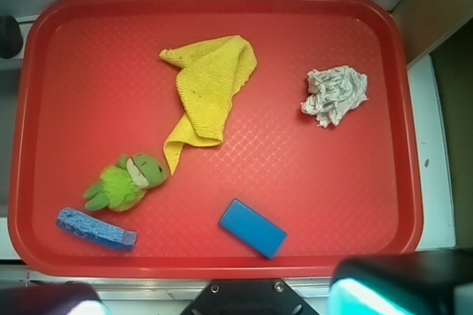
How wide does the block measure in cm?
3.1 cm
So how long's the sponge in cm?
7.6 cm
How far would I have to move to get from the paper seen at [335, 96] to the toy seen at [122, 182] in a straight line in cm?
22.5 cm
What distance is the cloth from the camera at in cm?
29.3 cm
